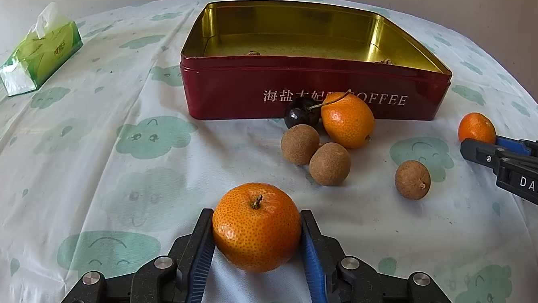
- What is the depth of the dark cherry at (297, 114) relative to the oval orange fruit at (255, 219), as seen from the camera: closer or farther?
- farther
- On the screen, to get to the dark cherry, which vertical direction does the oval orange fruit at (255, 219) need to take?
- up
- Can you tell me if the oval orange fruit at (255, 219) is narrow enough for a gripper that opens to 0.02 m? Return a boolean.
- false
